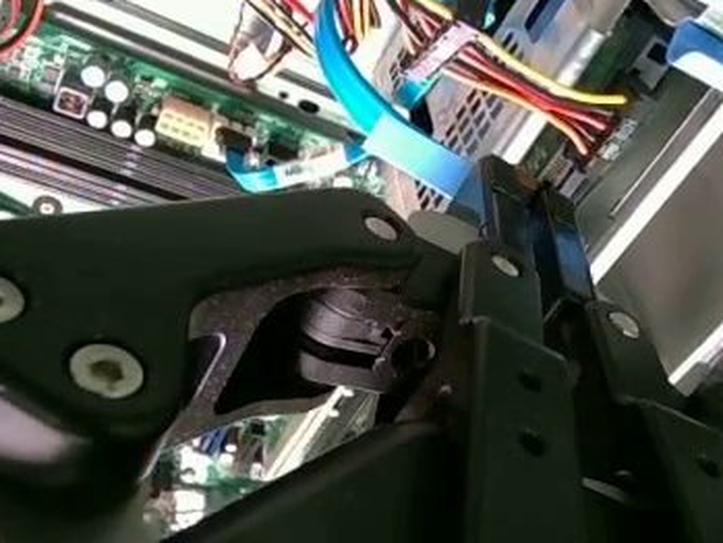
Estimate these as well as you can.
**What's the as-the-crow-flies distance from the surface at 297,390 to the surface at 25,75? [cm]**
25.6

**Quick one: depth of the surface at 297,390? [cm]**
11.0

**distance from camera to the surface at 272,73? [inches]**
12.9

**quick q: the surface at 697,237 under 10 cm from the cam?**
No

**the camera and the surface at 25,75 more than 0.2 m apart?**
Yes

